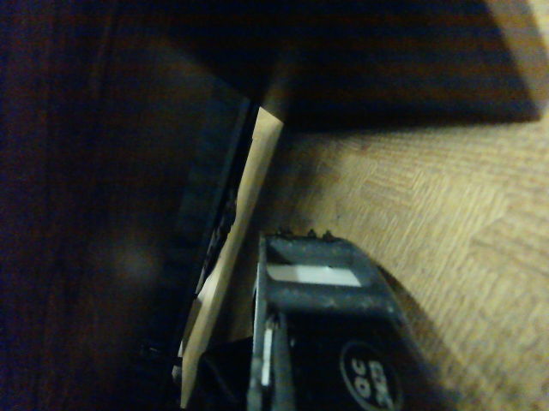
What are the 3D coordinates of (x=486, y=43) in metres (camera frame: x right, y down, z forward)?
(0.051, -0.032, 0.054)

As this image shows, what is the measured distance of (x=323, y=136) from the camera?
0.179 metres

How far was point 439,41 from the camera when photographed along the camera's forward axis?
2.39 inches

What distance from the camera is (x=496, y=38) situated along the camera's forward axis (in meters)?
0.052

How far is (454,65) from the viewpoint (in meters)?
0.065

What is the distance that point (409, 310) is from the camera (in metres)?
0.083

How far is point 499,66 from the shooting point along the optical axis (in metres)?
0.057

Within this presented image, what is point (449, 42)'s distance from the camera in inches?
2.33

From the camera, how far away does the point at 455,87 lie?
7.2cm

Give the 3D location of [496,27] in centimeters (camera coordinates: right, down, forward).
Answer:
(5.0, -3.3, 5.0)

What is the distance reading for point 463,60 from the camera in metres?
0.062
